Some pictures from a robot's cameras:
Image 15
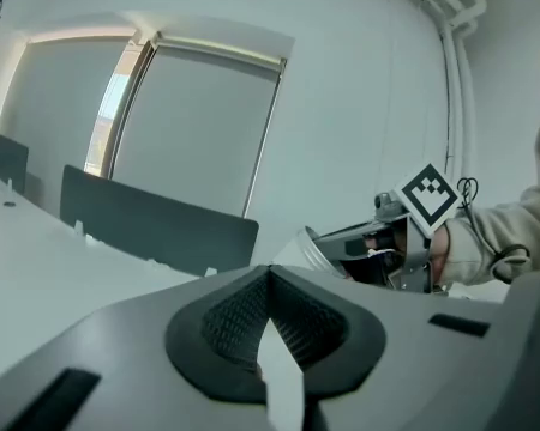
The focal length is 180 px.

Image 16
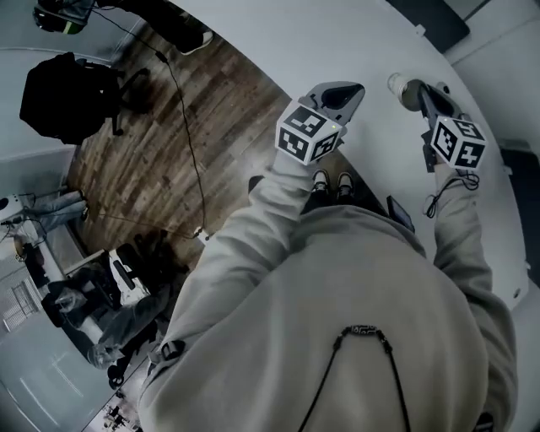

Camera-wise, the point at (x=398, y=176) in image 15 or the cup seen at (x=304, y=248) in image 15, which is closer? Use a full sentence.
Comparing how far the point at (x=398, y=176) in image 15 and the cup seen at (x=304, y=248) in image 15 are from the camera, the nearer is the cup seen at (x=304, y=248) in image 15.

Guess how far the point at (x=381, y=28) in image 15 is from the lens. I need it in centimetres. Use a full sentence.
From where the picture was taken, the point at (x=381, y=28) in image 15 is about 59.0 centimeters away.

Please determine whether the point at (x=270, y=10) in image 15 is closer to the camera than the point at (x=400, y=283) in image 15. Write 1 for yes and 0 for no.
0

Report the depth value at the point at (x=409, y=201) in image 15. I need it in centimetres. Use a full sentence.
The estimated depth of the point at (x=409, y=201) in image 15 from the camera is 17.7 centimeters.

